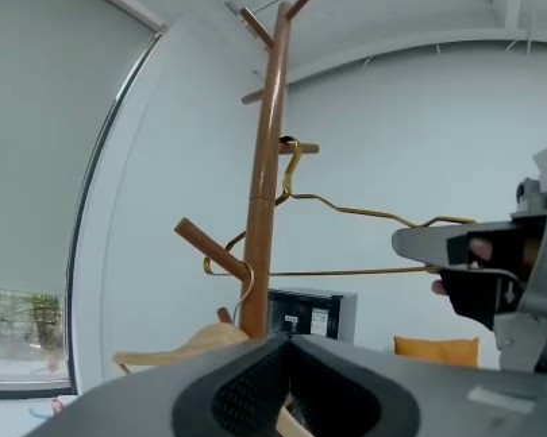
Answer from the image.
Input: Distance from camera to the surface at (242, 118) minus distance to the surface at (374, 238): what is it? (Unit: centimeters) Just the number.
Output: 34.1
Input: What's the distance from my viewpoint to the surface at (127, 174)? (Unit: centimeters) Just the number.
Output: 77.0
Input: The surface at (416, 304) — depth? (Unit: centimeters) Just the number.
Output: 84.8
Input: camera to the surface at (204, 176) distance pls
(Unit: centimeters) Just the number.
Output: 110.9
Input: What distance separates the surface at (115, 93) from the surface at (266, 157)? (Unit: centimeters) Just the number.
Output: 122.8
Input: What's the distance from my viewpoint to the surface at (115, 93)? (Unit: centimeters) Just the number.
Output: 87.7
